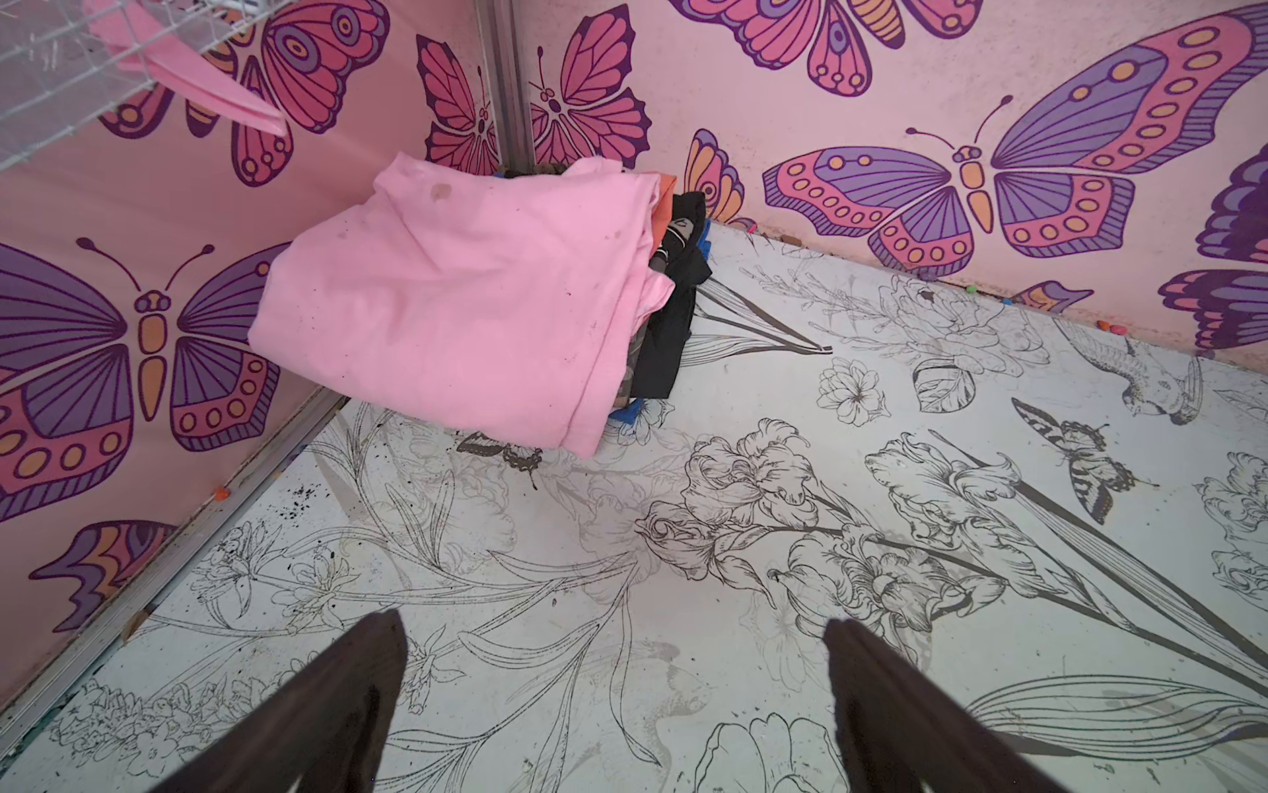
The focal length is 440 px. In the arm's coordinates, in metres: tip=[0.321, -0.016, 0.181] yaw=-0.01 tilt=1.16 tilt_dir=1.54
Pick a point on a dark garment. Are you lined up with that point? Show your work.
Dark garment: at (666, 334)
Spot straight below the gripper: (596, 722)
Offset right in the image ≈ 0.047 m
Offset up in the image ≈ 0.226 m
Image right, in the arm's axes = (cos(yaw), sin(yaw)) = (cos(-0.01), sin(-0.01)) = (1.000, -0.010)
Image up, in the arm's axes = (-sin(yaw), cos(yaw)) = (0.010, 1.000)
Move = offset right · image right + offset up · image up = 0.047 · (1.000, -0.010) + 0.226 · (0.010, 1.000) = (0.049, 0.226) m
Goal = tip + move = (0.321, -0.016) + (0.049, 0.226) = (0.370, 0.210) m
Distance to move = √(0.049² + 0.226²) = 0.231 m
Lined up (within 0.02 m)? 0.231 ≥ 0.02, so no
